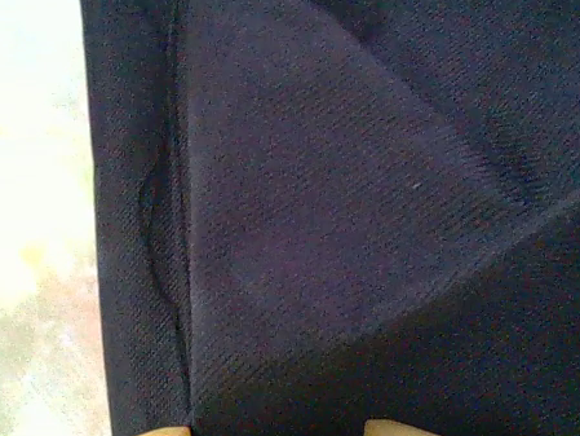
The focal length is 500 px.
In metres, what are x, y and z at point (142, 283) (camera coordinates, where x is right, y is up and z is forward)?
(-0.045, -0.020, 0.150)

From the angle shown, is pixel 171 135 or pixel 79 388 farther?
pixel 79 388

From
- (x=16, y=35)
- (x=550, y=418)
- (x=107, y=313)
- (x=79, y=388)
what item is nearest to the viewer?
(x=550, y=418)

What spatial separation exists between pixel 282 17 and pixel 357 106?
0.134 feet

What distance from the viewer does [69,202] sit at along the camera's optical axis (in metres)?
0.21

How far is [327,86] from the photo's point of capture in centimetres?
13.7

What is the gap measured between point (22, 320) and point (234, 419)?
138 millimetres

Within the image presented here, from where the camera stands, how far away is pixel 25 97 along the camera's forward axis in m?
0.22

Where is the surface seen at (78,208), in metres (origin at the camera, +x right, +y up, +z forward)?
(-0.089, 0.004, 0.207)

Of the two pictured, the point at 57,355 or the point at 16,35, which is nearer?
the point at 57,355

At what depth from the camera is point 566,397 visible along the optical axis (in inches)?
4.60

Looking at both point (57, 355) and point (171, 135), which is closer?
point (171, 135)

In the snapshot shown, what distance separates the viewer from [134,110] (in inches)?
6.78

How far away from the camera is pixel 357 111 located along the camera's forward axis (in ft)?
0.44

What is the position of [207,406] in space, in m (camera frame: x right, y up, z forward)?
(-0.017, -0.039, 0.100)

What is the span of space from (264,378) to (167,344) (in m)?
0.05

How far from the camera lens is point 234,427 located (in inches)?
4.01

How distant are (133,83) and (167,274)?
7.0 centimetres

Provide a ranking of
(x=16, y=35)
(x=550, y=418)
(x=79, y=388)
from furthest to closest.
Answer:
(x=16, y=35), (x=79, y=388), (x=550, y=418)

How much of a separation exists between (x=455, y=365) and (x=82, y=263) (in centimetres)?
15.2

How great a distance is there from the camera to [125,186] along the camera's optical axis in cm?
16.3

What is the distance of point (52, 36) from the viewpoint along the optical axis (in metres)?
0.23

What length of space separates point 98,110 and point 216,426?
0.12 m
